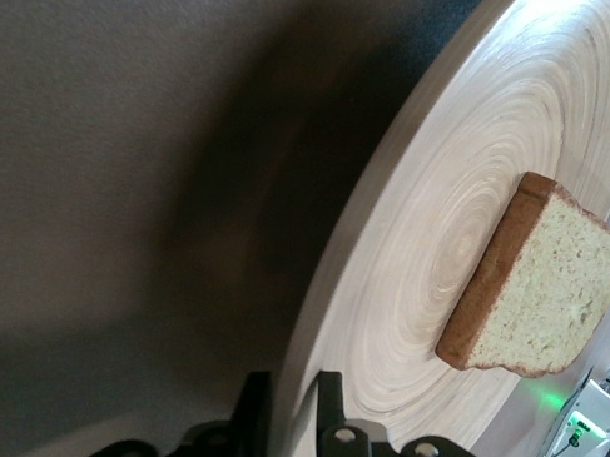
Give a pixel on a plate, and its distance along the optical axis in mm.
(486, 199), 229mm

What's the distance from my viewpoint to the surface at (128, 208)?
120mm

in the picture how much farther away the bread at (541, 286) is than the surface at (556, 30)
91mm

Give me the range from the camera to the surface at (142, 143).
114mm

